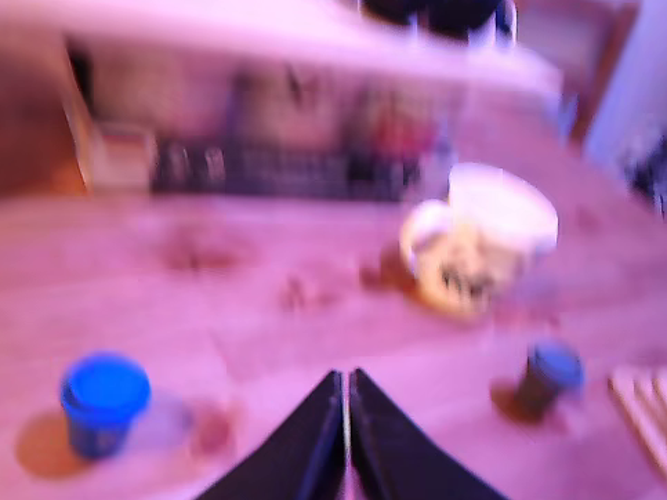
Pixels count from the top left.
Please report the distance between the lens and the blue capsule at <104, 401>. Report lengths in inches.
~10.4 in
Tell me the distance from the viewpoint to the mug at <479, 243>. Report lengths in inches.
~16.9 in
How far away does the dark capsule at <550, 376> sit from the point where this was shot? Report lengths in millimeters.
~382 mm
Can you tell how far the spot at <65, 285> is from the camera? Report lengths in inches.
~14.4 in
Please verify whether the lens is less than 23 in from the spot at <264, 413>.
Yes
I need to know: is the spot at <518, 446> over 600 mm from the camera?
No
